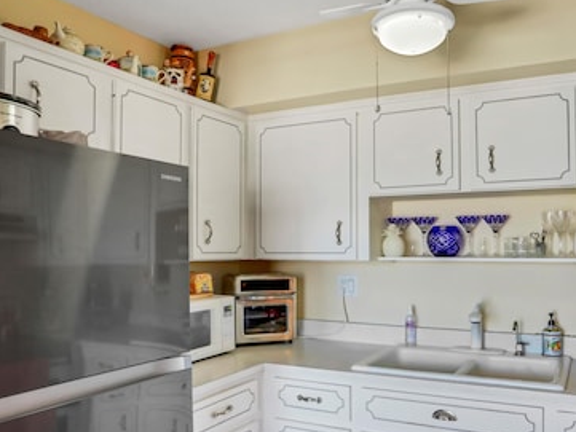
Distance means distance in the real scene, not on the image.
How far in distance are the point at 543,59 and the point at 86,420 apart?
6.50 ft

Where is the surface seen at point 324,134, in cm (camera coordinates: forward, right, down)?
(259, 20, -41)

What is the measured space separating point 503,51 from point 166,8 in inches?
58.3

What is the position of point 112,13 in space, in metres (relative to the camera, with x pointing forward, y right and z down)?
(2.43, -0.77, -0.90)

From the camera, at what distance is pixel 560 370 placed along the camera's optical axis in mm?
1927

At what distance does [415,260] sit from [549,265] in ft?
2.06

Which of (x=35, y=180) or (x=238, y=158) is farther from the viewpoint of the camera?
(x=238, y=158)

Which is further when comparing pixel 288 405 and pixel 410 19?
pixel 288 405

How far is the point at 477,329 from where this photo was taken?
2.28 metres

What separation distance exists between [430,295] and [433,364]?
346 millimetres

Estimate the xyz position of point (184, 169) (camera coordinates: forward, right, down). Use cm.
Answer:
(167, -32, -14)

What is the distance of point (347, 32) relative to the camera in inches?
94.2

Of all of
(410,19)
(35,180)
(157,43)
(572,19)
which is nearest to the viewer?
(35,180)

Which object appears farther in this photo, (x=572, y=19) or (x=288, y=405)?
(x=288, y=405)

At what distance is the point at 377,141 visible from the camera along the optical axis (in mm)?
2429

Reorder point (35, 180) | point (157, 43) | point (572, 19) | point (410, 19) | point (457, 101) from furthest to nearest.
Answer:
point (157, 43), point (457, 101), point (572, 19), point (410, 19), point (35, 180)

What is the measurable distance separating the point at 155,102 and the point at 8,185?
1.21 meters

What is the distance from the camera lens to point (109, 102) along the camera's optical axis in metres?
2.14

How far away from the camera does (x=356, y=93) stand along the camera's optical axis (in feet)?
7.92

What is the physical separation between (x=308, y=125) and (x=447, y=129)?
29.1 inches

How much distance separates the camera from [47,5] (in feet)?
7.45

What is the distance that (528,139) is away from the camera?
2051 mm

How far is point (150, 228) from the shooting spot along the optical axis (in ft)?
4.96
